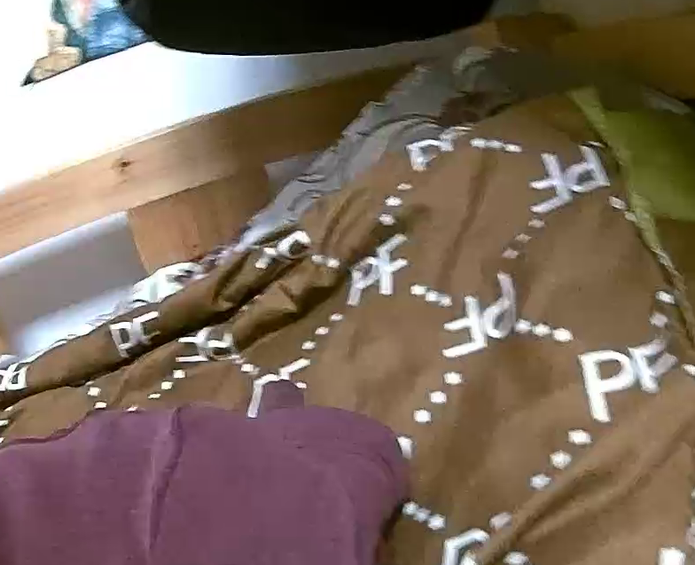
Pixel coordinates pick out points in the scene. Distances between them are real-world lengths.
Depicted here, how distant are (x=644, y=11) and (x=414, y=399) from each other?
0.35 meters

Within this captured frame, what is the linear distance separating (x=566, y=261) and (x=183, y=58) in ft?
1.46

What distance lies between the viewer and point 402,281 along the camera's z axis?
0.971ft

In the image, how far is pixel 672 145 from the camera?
287 mm

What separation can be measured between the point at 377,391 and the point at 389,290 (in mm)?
56

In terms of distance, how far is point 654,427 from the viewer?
0.16 m

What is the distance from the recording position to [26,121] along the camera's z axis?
551 millimetres

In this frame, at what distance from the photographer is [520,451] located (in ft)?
0.62

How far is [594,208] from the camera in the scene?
25.2 centimetres

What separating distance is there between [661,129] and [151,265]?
397mm

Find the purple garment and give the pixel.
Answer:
(198, 504)

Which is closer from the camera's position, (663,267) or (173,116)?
(663,267)

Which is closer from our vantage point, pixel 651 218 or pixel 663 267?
pixel 663 267

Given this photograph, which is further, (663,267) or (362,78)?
(362,78)

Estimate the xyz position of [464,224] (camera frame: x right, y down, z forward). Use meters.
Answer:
(0.050, -0.026, 0.283)

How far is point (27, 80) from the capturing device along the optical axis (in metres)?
0.54

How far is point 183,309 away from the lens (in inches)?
13.47

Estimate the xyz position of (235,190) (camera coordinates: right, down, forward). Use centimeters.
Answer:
(-8.9, -7.6, 53.1)
